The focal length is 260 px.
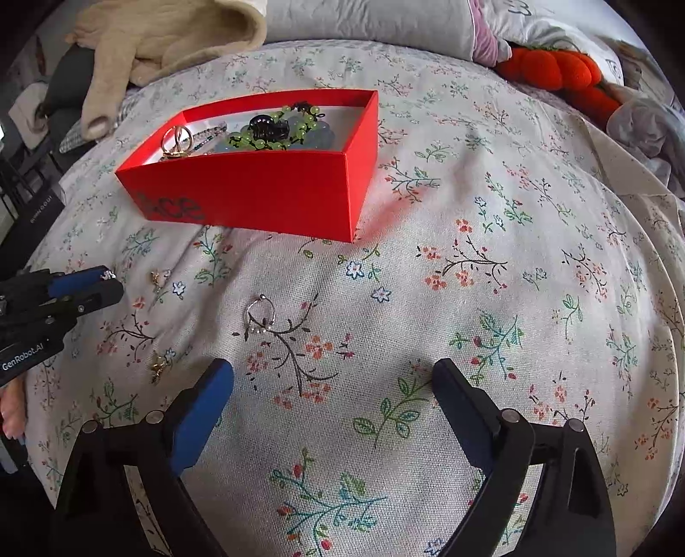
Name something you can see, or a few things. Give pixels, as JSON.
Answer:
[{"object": "thin silver ring", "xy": [260, 317]}, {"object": "beige blanket", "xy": [162, 38]}]

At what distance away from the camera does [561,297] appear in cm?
12.3

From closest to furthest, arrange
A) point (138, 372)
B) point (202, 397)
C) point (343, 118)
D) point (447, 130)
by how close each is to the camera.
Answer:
point (202, 397), point (138, 372), point (343, 118), point (447, 130)

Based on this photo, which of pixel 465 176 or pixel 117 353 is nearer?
pixel 117 353

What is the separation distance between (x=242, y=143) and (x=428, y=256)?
131mm

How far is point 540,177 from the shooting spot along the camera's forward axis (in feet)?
0.60

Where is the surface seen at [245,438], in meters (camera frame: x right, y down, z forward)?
(-0.037, 0.062, 0.093)

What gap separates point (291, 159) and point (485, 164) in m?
0.18

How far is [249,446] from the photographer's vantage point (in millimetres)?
91

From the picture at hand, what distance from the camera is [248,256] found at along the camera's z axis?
0.471ft

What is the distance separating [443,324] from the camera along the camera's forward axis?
0.12 meters

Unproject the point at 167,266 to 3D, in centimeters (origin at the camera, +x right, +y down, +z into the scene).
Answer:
(-11.5, -1.6, 15.4)

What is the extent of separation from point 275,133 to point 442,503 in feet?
0.68

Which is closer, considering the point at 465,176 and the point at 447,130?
the point at 465,176

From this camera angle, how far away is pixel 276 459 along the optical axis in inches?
3.47

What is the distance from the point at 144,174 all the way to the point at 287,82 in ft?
1.12

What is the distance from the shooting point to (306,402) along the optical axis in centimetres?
10.3

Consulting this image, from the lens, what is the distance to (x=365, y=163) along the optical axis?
0.14m
